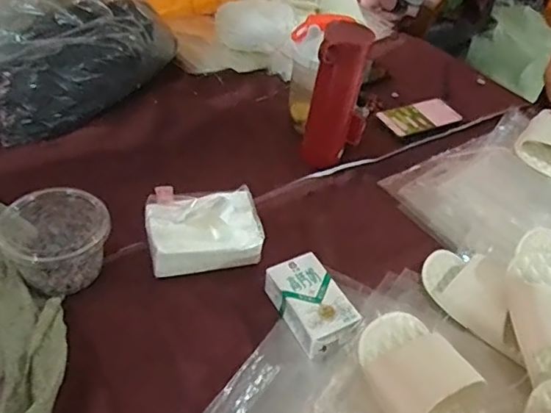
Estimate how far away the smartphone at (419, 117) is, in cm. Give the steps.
Edge pixels: (376, 114), (462, 118)
True size across the view ≈ 15.3 cm
Size in pixels = sqrt((462 - 376)^2 + (118 - 114)^2) = 86 px
Focal length ≈ 540 px
Distance from the camera = focal length * true size / size in pixels = 540 * 15.3 / 86 = 96.1 cm
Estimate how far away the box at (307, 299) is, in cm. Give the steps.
Edge pixels: (284, 261), (340, 345)
True size across the view ≈ 11.7 cm
Size in pixels = sqrt((340 - 284)^2 + (345 - 261)^2) = 101 px
Distance from the camera = focal length * true size / size in pixels = 540 * 11.7 / 101 = 62.6 cm
